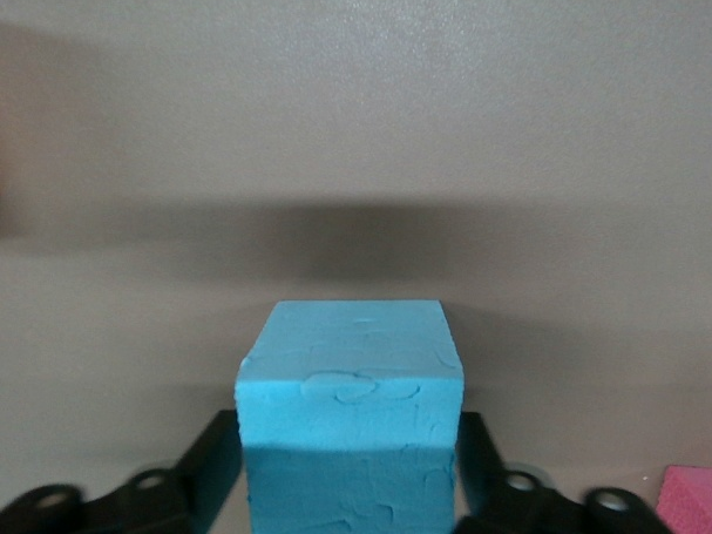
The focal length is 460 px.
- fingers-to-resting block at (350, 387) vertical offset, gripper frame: 33 millimetres up
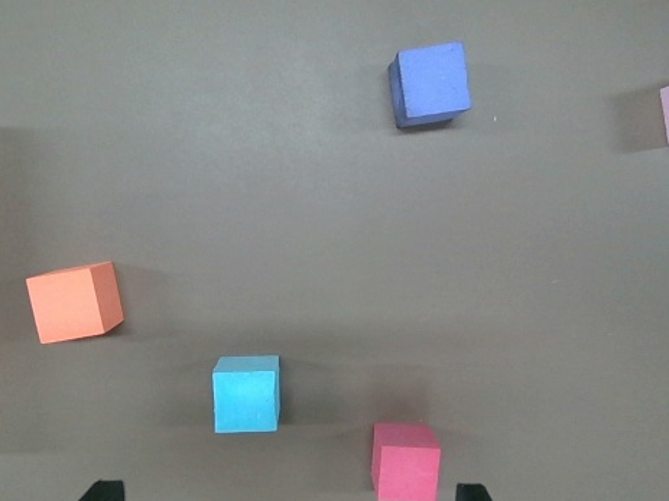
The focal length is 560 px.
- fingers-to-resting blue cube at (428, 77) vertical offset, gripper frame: 216 millimetres up
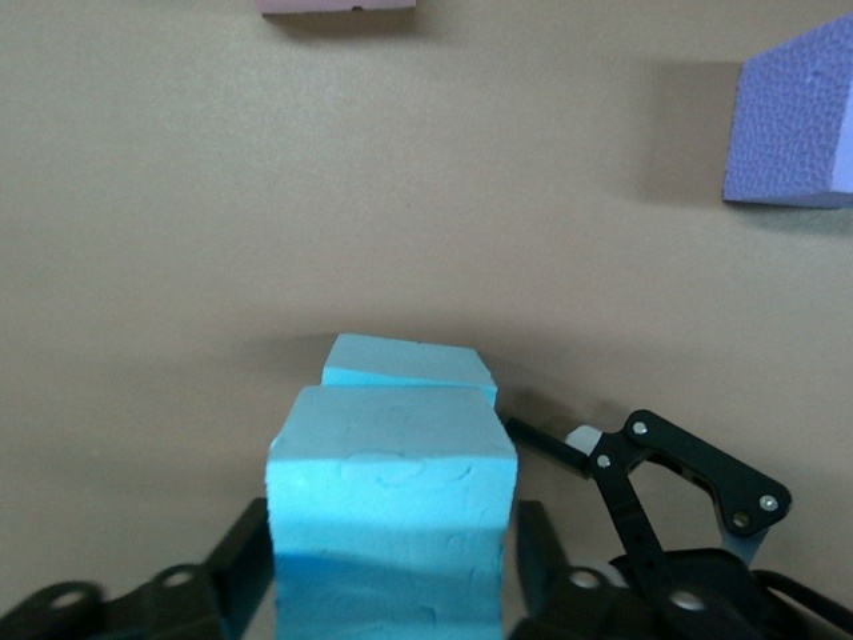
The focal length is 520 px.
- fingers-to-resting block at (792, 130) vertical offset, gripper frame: 131 millimetres up
